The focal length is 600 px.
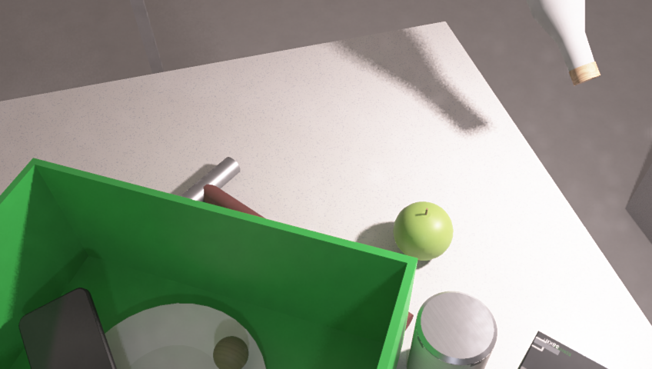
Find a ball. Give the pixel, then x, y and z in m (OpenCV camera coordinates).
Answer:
[231,353], at (-0.095, 0.169, 0.597)

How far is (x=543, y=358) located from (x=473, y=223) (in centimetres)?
33.4

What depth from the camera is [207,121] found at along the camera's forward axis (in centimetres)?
88.3

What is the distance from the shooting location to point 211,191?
0.763 m

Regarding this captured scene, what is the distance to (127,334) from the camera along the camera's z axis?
0.648m

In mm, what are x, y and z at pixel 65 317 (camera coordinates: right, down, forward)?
(-262, 133, 600)

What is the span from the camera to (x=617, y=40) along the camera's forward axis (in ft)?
7.414

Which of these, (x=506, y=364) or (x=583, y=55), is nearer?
(x=506, y=364)

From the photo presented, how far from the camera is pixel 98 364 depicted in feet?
1.903

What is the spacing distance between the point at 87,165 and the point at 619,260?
1410mm

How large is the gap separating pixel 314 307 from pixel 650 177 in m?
1.323

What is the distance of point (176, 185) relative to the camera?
0.804m

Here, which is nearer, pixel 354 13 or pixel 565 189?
pixel 565 189

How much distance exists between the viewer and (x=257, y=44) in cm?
229.2

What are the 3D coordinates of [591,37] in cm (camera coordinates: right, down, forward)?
(101.4, -56.2, 227.5)

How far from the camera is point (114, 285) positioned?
70.2 cm

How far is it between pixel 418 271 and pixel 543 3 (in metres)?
0.339

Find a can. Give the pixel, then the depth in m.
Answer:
(452,333), 0.539 m

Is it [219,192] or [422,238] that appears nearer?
[422,238]
